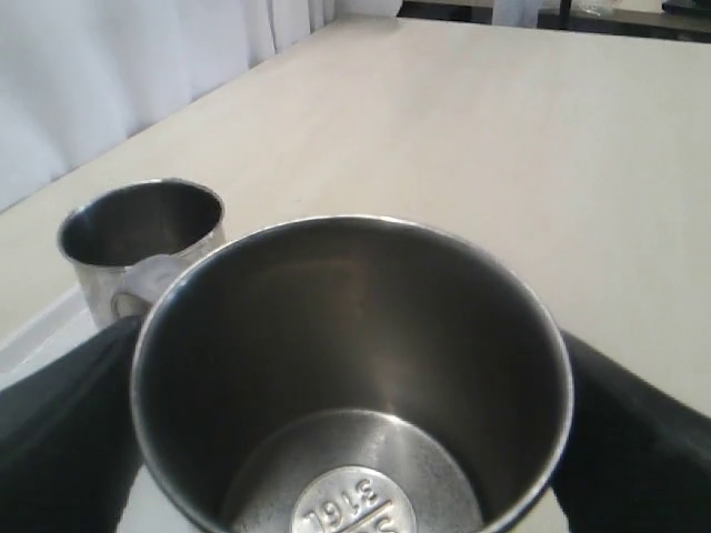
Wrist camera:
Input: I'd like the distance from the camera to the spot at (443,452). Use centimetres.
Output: approximately 6.8 centimetres
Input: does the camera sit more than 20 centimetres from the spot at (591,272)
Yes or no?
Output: yes
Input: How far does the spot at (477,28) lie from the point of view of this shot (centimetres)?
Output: approximately 85.3 centimetres
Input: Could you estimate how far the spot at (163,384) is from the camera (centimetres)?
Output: approximately 9.0 centimetres
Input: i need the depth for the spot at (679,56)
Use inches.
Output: approximately 28.4 inches
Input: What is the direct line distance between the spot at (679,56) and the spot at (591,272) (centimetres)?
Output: approximately 51.7 centimetres
